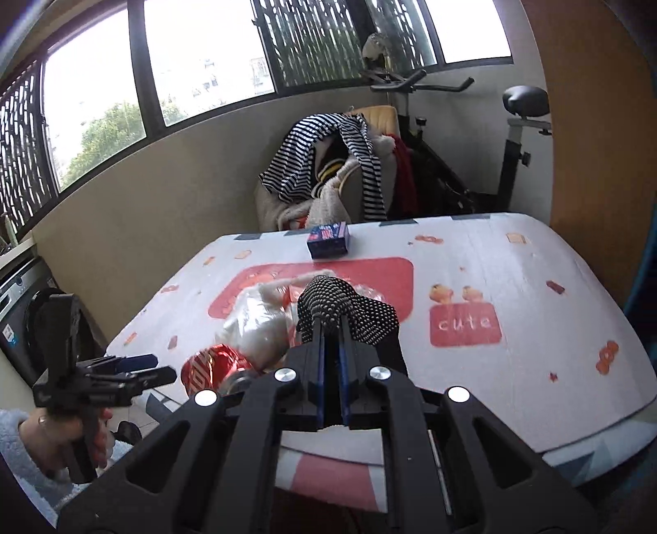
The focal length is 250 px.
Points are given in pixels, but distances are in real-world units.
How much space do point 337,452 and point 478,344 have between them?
19.6 centimetres

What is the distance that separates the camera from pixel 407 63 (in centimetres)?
127.5

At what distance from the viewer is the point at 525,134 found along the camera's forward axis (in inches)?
28.20

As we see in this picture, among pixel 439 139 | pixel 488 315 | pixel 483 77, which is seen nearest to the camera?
pixel 488 315

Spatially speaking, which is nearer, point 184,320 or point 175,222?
point 184,320

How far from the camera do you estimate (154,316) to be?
478mm

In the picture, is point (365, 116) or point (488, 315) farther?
point (365, 116)

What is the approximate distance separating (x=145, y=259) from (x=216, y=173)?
563mm

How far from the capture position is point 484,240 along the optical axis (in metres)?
0.429

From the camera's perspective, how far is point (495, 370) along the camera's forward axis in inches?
8.32

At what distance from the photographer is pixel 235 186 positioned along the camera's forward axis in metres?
1.157

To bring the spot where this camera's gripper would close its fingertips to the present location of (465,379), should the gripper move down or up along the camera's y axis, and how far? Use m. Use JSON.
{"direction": "down", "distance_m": 0.086}

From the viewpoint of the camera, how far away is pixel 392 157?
861 mm

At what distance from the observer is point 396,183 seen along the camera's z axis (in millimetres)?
958

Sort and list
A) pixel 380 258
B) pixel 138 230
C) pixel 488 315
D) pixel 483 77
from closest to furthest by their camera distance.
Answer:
pixel 488 315 < pixel 380 258 < pixel 483 77 < pixel 138 230

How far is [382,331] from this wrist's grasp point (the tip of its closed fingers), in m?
0.041

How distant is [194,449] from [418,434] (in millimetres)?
56

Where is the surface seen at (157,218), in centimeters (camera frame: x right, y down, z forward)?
(-82.8, -21.8, 100.6)

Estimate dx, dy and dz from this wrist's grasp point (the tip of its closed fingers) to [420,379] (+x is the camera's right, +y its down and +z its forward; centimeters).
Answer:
(9.6, 8.7, 10.8)

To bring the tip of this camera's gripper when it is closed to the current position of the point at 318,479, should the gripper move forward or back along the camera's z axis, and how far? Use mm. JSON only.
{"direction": "forward", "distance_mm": 41}

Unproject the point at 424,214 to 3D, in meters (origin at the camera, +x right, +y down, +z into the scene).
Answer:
(0.429, -0.222, 1.068)

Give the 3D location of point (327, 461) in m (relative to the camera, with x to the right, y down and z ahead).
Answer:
(-0.002, 0.187, 0.184)

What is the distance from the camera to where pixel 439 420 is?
0.062 meters

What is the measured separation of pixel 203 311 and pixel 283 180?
0.710m

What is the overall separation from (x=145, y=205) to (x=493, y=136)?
1.679 metres

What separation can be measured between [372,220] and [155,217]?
1.000 m
